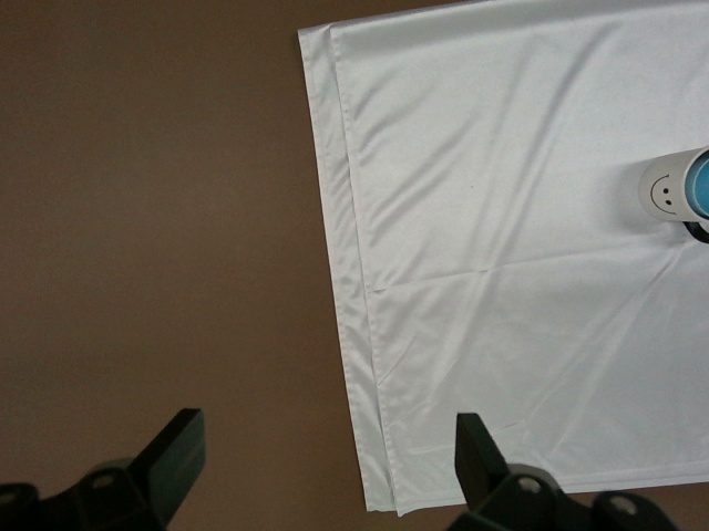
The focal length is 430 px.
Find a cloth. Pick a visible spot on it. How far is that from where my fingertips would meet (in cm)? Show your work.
Where the fingertips would meet: at (331, 432), depth: about 16.4 cm
Cloth: at (511, 288), depth: about 59.2 cm
Forward = object depth - fingertip depth = 59.2 - 16.4 = 42.8 cm
Right of the fingertips: about 22.2 cm
Down from the fingertips: about -3.8 cm
Straight-line distance = sqrt(forward^2 + right^2 + down^2) = sqrt(42.8^2 + 22.2^2 + (-3.8)^2) = 48.4 cm
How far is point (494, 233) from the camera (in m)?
0.58
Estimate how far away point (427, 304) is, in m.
0.60
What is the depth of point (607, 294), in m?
0.59
